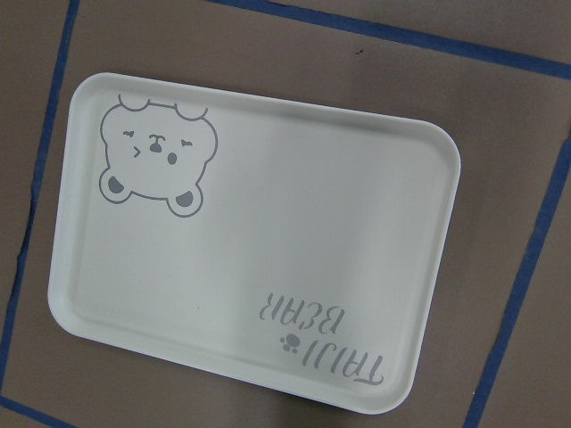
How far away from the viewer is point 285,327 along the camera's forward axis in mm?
329

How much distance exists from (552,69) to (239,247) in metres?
0.26

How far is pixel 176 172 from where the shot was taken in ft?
1.10

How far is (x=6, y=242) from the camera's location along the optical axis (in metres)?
0.37

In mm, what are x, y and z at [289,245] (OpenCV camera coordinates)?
(2, 26, 324)

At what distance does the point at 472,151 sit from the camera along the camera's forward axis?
29.6 centimetres

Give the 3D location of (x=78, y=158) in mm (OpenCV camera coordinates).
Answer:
(-175, -46, 346)

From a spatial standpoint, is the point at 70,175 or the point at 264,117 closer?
the point at 264,117

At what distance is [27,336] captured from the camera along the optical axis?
37.5 centimetres

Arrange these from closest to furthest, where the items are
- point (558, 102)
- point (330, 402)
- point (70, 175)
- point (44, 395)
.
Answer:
point (558, 102) < point (330, 402) < point (70, 175) < point (44, 395)

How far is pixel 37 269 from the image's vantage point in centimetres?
36.8

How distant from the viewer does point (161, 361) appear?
0.35 metres

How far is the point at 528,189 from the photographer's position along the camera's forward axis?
0.956ft

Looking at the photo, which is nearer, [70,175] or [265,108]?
[265,108]

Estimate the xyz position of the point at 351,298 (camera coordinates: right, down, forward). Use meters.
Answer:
(0.050, 0.066, 0.318)

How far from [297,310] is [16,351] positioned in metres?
0.27

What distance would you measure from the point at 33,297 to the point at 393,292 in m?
0.32

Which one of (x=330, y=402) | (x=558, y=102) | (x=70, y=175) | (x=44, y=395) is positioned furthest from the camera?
(x=44, y=395)

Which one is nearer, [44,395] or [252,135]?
[252,135]

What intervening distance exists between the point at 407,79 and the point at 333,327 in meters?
0.20

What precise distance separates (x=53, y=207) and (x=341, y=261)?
0.25 metres

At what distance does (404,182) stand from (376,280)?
77mm

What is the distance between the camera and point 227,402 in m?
0.34
